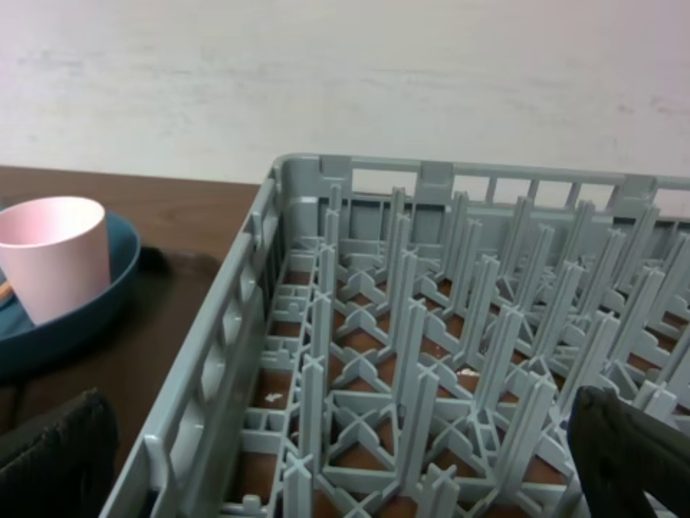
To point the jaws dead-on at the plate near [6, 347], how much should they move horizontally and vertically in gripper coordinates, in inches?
7.9 inches left / 3.8 inches down

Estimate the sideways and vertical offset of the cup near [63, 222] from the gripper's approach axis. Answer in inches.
8.1 inches left / 2.0 inches down

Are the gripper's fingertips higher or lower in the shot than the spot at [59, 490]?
Higher

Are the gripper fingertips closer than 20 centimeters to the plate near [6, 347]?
No

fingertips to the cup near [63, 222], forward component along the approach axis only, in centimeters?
~25.7 centimeters

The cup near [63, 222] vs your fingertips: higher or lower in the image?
Higher

